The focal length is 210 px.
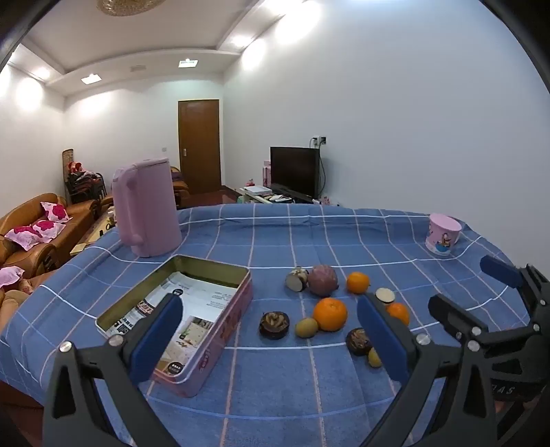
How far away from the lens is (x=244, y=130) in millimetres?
3133

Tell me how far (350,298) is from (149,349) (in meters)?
0.305

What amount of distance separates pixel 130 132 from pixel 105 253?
4.144m

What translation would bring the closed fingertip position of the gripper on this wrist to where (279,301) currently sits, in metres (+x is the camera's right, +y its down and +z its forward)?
(0.017, 0.066, 0.178)

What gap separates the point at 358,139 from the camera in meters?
1.364

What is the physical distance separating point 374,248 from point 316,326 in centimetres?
30.6

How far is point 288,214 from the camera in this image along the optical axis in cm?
53.6

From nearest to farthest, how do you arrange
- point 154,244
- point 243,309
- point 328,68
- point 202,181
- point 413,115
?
point 243,309 → point 154,244 → point 413,115 → point 328,68 → point 202,181

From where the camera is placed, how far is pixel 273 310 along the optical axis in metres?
0.290

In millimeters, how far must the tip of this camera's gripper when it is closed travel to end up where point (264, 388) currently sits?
133

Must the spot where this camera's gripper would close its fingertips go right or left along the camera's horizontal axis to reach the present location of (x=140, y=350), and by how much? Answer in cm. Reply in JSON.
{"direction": "left", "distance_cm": 4.9}

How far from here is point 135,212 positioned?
0.383 m

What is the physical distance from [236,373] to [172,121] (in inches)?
178.32

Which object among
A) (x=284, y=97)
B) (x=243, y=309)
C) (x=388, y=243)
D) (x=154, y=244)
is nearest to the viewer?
(x=243, y=309)

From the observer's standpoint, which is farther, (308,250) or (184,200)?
(184,200)

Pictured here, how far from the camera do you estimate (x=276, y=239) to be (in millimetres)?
500

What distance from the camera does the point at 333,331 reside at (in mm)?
247

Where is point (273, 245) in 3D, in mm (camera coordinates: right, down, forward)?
(9, 23, 479)

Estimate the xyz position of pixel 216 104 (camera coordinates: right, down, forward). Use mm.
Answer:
(-1132, -2817, 3785)

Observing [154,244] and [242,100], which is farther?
[242,100]

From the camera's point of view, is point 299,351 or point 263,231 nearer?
point 299,351

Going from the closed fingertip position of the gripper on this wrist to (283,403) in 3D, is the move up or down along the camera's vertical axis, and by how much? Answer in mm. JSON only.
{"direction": "down", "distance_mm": 133}

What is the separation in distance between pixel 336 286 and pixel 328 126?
1.690 meters

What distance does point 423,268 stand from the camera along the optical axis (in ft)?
1.181

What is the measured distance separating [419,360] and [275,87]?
2.761 metres

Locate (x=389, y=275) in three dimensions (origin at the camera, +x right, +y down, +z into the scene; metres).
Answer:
(0.235, 0.079, 0.354)

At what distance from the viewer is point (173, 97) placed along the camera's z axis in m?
3.282
